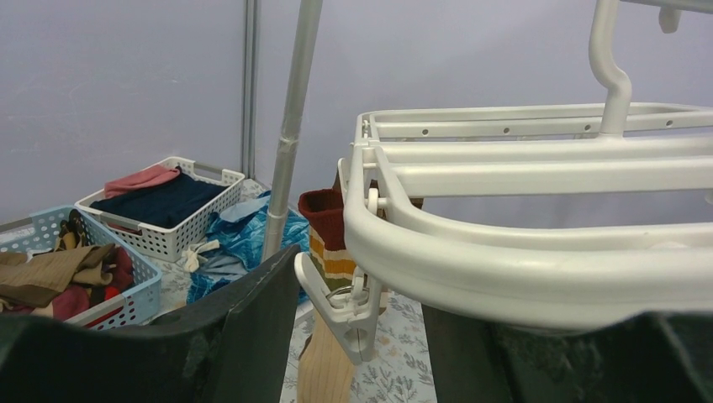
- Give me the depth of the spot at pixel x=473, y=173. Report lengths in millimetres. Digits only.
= 148
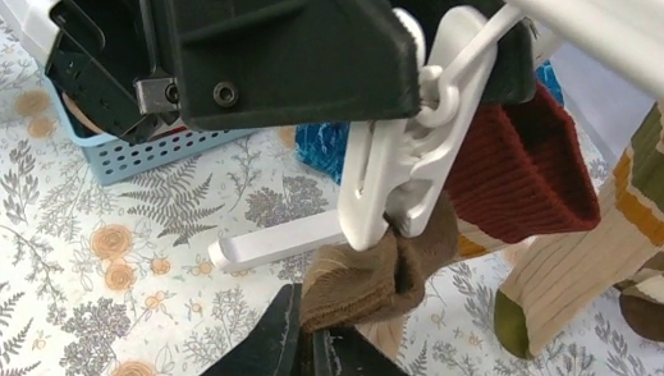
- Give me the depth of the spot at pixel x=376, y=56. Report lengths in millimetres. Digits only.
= 102
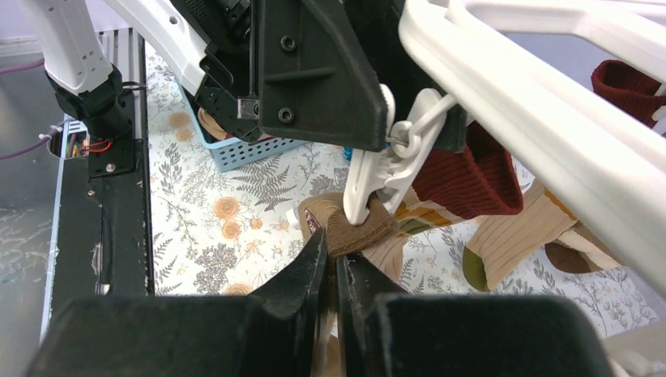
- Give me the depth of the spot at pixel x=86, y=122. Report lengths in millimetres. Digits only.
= 562
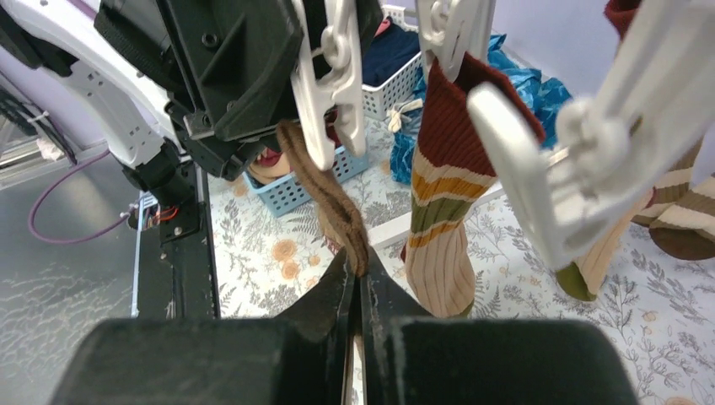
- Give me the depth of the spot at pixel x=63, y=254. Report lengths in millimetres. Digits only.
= 664
